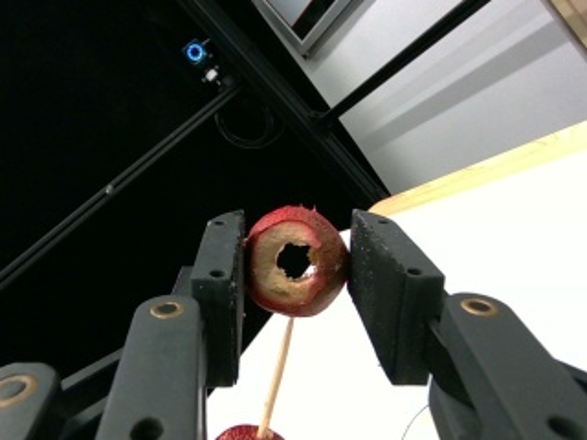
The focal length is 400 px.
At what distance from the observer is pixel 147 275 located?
1.37 meters

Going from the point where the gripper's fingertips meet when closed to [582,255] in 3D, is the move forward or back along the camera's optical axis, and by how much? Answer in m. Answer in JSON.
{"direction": "forward", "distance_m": 0.144}

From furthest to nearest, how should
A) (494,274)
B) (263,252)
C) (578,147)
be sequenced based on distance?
(578,147)
(494,274)
(263,252)

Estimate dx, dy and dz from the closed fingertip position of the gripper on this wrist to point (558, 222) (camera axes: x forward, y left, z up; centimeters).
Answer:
(18.3, -18.7, 0.6)

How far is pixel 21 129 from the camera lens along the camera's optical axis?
120.6 cm

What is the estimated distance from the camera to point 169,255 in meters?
1.42

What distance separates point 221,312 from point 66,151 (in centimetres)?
143.1

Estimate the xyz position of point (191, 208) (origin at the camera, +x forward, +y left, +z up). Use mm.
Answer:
(1503, 393, 45)

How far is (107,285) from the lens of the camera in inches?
50.60

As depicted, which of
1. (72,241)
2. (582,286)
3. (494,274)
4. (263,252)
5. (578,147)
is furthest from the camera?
(72,241)

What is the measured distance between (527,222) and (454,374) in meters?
0.30

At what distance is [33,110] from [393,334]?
149.8 cm

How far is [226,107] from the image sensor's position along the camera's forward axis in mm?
1671

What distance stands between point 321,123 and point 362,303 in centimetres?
170.1

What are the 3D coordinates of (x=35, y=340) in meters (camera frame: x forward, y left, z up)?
(1.143, 0.783, -0.366)

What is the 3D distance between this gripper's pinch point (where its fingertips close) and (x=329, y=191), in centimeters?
176.9

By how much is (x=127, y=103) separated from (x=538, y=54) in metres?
1.47

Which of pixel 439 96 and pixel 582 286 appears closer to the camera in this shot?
pixel 582 286

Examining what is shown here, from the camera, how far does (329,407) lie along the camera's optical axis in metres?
0.31

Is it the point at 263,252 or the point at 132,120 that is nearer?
the point at 263,252

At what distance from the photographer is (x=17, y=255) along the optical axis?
1.14 metres

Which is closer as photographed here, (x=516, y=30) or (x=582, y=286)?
(x=582, y=286)

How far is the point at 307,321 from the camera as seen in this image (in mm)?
466

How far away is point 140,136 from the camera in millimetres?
1423

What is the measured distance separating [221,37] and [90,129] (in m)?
0.62

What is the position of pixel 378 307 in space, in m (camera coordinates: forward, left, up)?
(0.084, -0.017, -0.018)

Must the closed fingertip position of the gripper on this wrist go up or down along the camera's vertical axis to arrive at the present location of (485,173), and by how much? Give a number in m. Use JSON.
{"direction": "up", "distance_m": 0.061}
